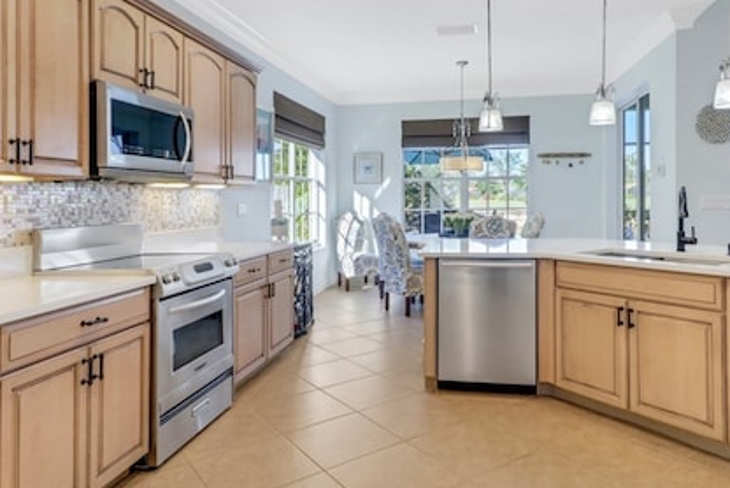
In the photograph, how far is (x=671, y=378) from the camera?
236 centimetres

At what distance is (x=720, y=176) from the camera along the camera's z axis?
389cm

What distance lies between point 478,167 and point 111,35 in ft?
13.7

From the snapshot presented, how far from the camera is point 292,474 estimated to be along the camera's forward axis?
7.47 ft

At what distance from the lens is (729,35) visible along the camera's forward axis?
3739mm

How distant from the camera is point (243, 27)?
166 inches

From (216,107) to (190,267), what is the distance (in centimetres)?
138

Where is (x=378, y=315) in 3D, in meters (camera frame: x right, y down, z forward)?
(0.16, 0.74, 5.28)

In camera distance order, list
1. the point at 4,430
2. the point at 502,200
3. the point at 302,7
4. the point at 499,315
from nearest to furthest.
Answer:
the point at 4,430 → the point at 499,315 → the point at 302,7 → the point at 502,200

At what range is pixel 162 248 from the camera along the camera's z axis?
3.39m

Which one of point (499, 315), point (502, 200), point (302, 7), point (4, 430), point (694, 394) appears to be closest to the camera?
point (4, 430)

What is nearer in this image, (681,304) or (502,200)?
(681,304)

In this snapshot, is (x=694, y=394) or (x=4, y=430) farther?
(x=694, y=394)

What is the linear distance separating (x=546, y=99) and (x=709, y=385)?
508 cm

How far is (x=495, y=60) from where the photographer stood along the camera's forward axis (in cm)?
534

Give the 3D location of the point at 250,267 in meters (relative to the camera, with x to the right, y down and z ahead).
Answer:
(-0.74, 0.15, 3.35)

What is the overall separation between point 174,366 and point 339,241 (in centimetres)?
456

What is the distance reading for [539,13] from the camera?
12.8 feet

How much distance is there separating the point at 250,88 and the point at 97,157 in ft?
5.73

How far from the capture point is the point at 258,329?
11.4ft

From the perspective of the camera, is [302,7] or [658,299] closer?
[658,299]

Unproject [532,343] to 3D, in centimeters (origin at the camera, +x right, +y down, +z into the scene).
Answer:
(102, 60, 297)

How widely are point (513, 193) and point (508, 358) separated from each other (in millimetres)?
4207
